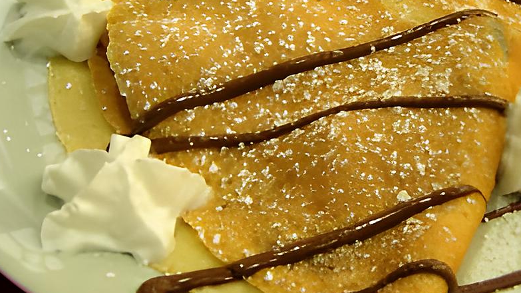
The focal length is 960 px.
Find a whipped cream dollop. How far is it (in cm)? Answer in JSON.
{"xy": [119, 200], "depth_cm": 26.5}
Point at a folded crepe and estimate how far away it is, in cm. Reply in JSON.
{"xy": [329, 143], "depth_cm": 28.9}
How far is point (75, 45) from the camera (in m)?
0.32
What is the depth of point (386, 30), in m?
0.33
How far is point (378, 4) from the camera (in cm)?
34.0
